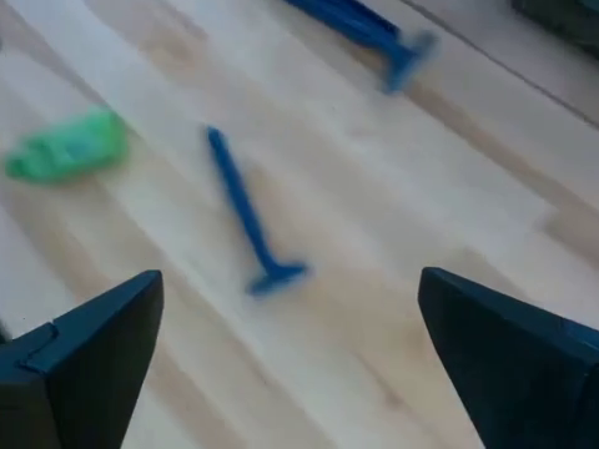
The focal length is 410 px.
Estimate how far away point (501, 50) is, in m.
0.23
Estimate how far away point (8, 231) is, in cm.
32.6
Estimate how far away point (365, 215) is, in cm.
24.4
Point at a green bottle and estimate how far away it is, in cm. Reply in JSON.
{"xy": [82, 145], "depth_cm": 28.0}
